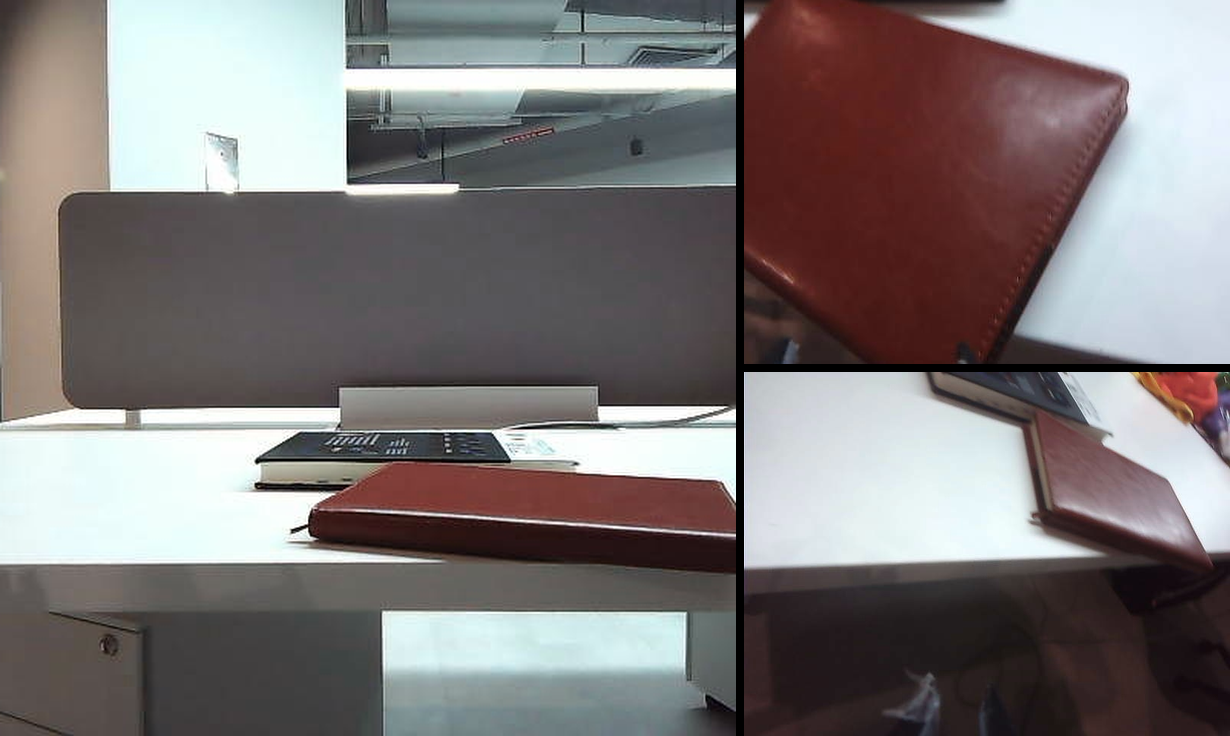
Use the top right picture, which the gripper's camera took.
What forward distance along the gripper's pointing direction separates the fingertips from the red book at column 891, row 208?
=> Depth-wise, along the approach, the red book at column 891, row 208 lies in front of the fingers by 4.4 inches.
